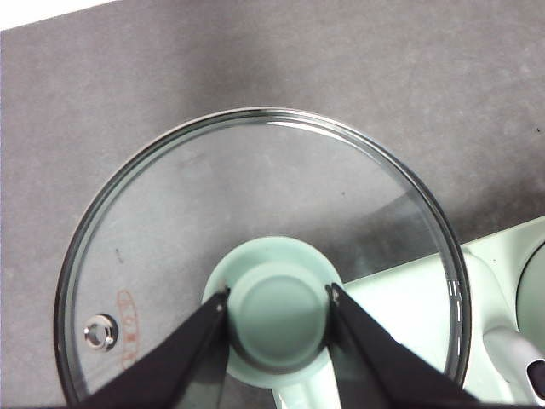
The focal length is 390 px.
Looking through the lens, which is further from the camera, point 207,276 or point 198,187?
point 198,187

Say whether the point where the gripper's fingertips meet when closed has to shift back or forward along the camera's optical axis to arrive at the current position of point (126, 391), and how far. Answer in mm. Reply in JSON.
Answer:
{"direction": "back", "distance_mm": 52}

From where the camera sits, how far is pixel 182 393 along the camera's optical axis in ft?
0.251

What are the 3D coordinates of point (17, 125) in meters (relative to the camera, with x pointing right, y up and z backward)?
(-0.272, 0.083, -0.404)

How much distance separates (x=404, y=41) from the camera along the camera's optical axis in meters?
0.439

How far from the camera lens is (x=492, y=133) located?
0.417 metres

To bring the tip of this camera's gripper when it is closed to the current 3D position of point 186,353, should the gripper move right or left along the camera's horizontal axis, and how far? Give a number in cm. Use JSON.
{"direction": "left", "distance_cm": 2.1}

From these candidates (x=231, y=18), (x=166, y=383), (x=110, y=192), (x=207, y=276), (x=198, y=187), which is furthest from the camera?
(x=231, y=18)

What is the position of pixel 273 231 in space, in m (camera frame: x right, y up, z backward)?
(-0.005, -0.027, -0.390)

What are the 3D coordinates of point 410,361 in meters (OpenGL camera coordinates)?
(0.026, -0.031, -0.078)

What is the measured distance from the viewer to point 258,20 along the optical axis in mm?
439

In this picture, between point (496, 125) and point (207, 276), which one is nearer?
point (207, 276)

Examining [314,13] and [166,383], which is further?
[314,13]

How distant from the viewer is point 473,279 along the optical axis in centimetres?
29.4

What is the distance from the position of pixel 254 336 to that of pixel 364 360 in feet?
0.108

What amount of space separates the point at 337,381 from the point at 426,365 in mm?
37

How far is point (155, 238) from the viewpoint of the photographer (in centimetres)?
38.0

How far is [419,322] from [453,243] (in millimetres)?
154

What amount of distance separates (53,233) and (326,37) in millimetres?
354

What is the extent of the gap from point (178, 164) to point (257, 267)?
7.0cm

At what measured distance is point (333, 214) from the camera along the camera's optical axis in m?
0.392

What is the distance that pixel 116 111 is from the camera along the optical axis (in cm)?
41.0

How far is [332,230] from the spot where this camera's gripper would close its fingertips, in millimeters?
272

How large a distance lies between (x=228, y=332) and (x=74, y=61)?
16.55 inches

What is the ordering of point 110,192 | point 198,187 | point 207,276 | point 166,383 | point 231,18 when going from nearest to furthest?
1. point 166,383
2. point 110,192
3. point 207,276
4. point 198,187
5. point 231,18

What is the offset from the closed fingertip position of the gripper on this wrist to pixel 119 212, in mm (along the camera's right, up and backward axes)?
(-63, 27, -28)

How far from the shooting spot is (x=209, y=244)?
38.5 centimetres
